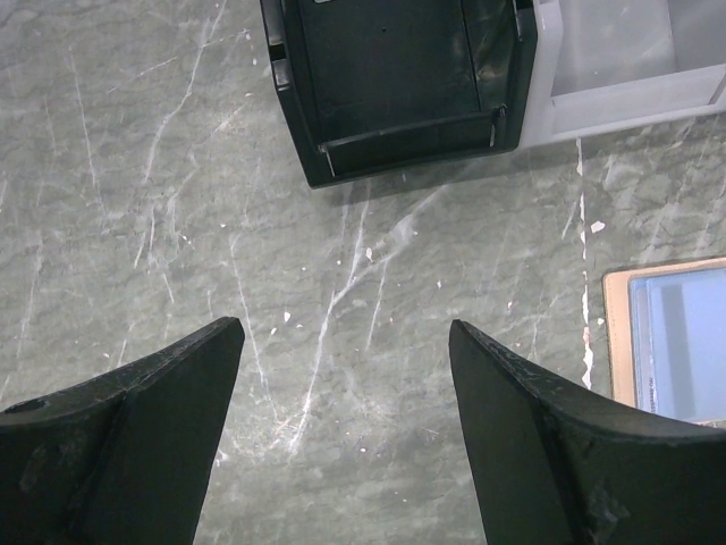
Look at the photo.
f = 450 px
[request] please estimate depth for the spot at 481,67
[reply] 268 millimetres, roughly.
[request] What's the z-distance of the spot at 535,335 from the camera?
[reply] I'd say 284 millimetres.
[request] Measure the straight-line distance from the spot at 222,134 to the spot at 436,475.
[reply] Roughly 262 millimetres in a straight line.
